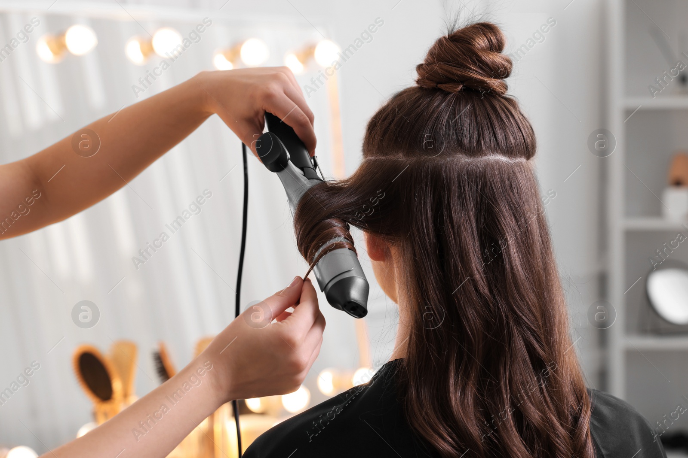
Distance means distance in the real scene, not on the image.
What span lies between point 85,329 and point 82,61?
0.64 metres

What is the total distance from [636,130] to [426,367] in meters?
1.68

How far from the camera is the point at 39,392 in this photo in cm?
110

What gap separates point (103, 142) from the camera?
2.48 feet

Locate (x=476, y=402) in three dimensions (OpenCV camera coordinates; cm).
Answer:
(16, 21, 58)

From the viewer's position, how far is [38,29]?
108 cm

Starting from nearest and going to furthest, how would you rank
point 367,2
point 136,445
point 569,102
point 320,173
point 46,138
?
point 136,445, point 320,173, point 46,138, point 367,2, point 569,102

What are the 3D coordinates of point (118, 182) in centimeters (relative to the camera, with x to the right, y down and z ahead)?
(-37, -8, 78)

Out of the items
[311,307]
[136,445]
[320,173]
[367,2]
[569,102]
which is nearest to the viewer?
[136,445]

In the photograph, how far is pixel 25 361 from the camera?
3.54ft

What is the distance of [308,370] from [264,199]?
2.85ft

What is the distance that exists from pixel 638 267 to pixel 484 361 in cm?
162

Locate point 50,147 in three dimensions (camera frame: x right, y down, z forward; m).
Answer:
(-0.48, -0.13, 0.77)

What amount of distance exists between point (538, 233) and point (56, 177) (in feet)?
2.44

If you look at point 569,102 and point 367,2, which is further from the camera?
point 569,102

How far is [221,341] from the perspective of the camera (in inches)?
20.1

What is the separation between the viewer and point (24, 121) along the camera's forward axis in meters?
1.08

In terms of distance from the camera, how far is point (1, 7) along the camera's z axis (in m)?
1.04

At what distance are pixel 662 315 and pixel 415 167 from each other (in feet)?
5.30

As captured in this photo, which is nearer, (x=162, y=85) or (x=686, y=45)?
(x=162, y=85)

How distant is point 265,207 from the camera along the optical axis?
4.43ft

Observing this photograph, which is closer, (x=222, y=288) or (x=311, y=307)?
(x=311, y=307)

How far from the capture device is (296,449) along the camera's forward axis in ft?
1.88
